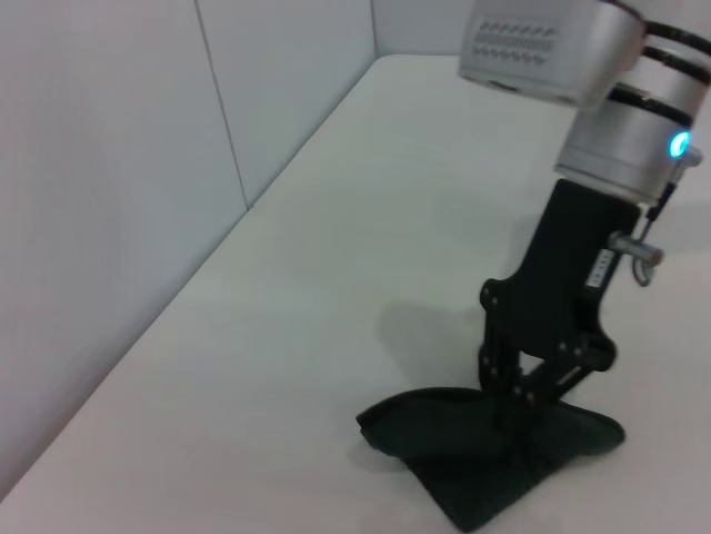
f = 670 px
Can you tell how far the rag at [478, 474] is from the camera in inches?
15.4
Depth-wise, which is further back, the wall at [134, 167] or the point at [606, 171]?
wall at [134, 167]
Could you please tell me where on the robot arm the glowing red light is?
The glowing light is actually blue, and it is on the right side of the arm's silver section.
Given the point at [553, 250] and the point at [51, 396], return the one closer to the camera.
point at [553, 250]
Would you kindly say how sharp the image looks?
Slightly soft and blurry.
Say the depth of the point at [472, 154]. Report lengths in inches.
28.1
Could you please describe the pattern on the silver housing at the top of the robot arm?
It has rows of small, closely spaced slots or vents.
